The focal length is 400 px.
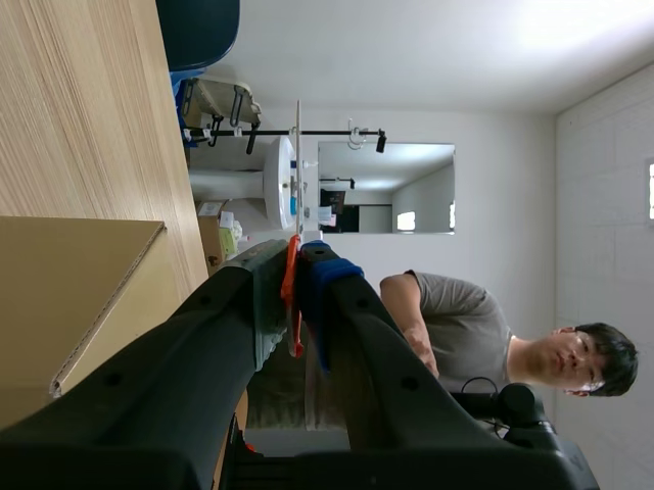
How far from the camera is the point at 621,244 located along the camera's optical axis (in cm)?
189.7

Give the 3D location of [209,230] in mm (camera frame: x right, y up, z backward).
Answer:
(-619, 62, -2010)

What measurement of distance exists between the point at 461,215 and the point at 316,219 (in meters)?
0.88

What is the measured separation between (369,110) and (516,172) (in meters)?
0.96

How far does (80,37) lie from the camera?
0.29m

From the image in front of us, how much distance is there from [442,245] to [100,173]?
2.29 meters

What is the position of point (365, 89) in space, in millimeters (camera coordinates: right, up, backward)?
(170, 811, -2107)

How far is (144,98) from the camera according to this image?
0.40 meters

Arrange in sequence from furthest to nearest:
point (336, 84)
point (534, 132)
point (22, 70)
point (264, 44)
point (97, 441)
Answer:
point (534, 132) → point (336, 84) → point (264, 44) → point (22, 70) → point (97, 441)

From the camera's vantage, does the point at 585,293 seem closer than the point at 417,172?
Yes

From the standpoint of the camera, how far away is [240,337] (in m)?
0.09

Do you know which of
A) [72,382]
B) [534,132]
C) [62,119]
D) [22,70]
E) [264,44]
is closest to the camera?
[72,382]

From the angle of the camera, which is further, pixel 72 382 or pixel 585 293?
pixel 585 293

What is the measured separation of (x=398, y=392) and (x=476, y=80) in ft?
7.19

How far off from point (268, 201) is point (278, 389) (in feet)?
4.26

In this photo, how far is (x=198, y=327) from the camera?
7.7cm

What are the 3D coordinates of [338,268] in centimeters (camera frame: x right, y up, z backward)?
(0.1, -0.7, -10.3)

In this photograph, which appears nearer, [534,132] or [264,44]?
[264,44]

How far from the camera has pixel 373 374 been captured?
68 mm

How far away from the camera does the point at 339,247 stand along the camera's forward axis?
245.9 cm

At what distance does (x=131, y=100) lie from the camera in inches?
14.61

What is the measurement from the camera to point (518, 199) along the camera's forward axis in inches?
94.84

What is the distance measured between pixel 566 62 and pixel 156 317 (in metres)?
2.10
